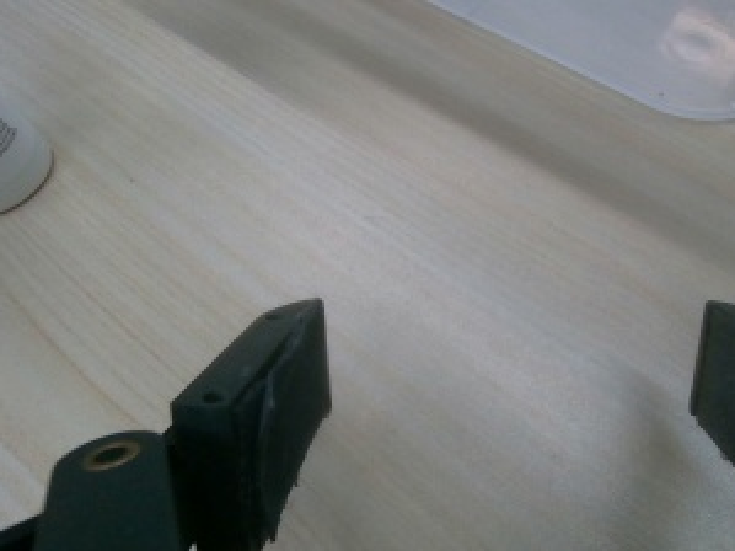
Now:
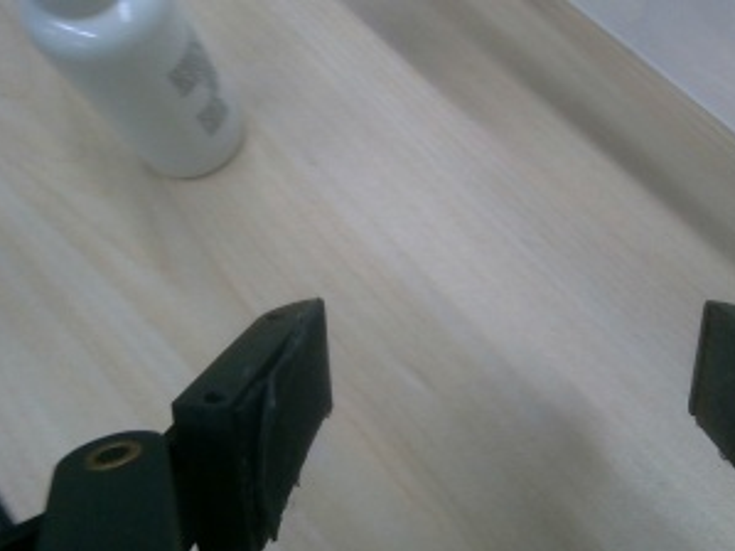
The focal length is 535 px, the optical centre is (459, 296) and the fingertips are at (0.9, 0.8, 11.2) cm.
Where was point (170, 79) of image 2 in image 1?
out of view
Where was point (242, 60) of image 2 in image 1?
[54, 94]
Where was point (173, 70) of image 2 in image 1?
out of view
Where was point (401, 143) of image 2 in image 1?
[227, 145]
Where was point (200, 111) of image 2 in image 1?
out of view
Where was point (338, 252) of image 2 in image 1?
[158, 265]
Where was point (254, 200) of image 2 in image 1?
[64, 227]
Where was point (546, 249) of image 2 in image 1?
[393, 222]
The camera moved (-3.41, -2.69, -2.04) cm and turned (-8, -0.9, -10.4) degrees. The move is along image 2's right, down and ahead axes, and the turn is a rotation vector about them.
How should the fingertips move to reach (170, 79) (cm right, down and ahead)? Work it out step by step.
Match in image 1: out of view, so can't triangulate
Depth ~ 12.4 cm
Right of the camera = (x - centre x) * depth / focal length = (170 - 459) * 12.4 / 535 = -6.7 cm
Down from the camera = (y - centre y) * depth / focal length = (79 - 296) * 12.4 / 535 = -5.0 cm
Offset = (right, down, depth) - fingertips = (-6.7, -5.0, 12.4) - (0.9, 0.8, 11.2) = (-7.6, -5.8, 1.2) cm
Between the fingers? no
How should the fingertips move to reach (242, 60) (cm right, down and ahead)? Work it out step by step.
Match in image 1: (54, 94)
Lens distortion: small
Without the rotation = (54, 94) rotated by (8, 0.9, 10.4) degrees = (90, -69)
Disparity in x = 90 - 242 = -152 px
Pixels from centre = 90 - 459 = -369 px
Depth = (focal length * move right - pixels from centre * move ahead) / disparity = (535 * (-3.41) - (-369) * (-2.04)) / (-152) = (-1824.35 - 752.76) / (-152) = -2577.11 / (-152) = 17.0 cm
Right of the camera = (x - centre x) * depth / focal length = (242 - 459) * 17.0 / 535 = -6.9 cm
Down from the camera = (y - centre y) * depth / focal length = (60 - 296) * 17.0 / 535 = -7.5 cm
Offset = (right, down, depth) - fingertips = (-6.9, -7.5, 17.0) - (0.9, 0.8, 11.2) = (-7.8, -8.3, 5.8) cm
Between the fingers? no
